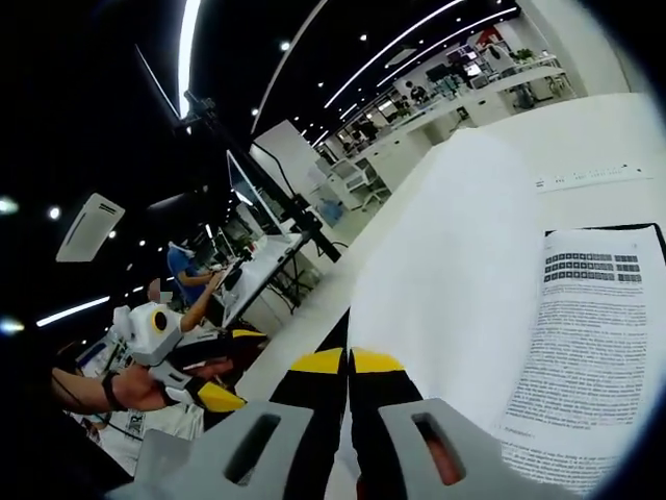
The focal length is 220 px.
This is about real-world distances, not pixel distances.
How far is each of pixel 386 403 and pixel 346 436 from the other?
183mm

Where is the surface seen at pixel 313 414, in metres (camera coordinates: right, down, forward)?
(-0.008, 0.049, 0.054)

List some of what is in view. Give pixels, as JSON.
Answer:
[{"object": "printed page", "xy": [593, 333]}]

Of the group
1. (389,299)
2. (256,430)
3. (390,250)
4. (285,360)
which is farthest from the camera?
(390,250)

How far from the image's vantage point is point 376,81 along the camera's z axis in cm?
429.8

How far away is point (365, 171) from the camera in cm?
293.9

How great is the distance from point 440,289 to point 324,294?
0.287 metres

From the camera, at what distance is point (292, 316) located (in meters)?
0.508

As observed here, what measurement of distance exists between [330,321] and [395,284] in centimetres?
13.9

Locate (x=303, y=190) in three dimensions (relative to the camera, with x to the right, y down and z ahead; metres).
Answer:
(-0.745, -1.266, 4.144)

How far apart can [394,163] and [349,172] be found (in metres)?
0.847

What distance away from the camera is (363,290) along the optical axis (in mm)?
395

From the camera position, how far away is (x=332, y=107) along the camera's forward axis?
4.644 metres

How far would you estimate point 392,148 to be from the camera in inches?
90.85

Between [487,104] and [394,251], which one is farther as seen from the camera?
[487,104]

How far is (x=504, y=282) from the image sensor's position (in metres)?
0.192

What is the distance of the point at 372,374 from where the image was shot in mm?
82

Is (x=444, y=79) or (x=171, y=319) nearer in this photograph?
(x=171, y=319)
